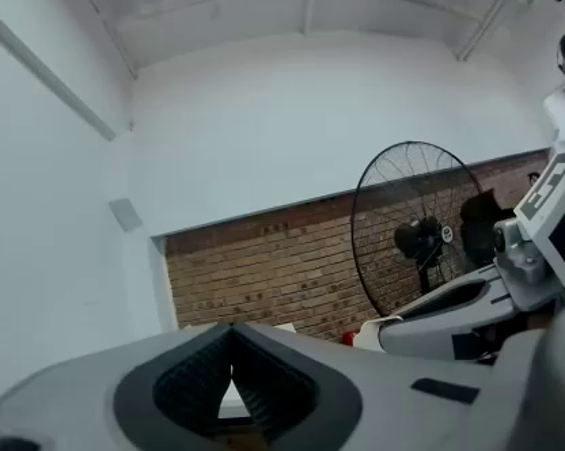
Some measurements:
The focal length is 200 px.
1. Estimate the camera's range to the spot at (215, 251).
about 1.33 meters
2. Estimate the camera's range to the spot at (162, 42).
about 1.27 meters
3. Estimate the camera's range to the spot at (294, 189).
about 1.32 meters
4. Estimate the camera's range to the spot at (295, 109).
about 1.44 meters
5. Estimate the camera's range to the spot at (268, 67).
about 1.52 meters
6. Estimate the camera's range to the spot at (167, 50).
about 1.37 meters
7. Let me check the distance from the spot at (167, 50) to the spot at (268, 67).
about 0.99 meters
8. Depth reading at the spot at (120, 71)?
about 1.11 meters
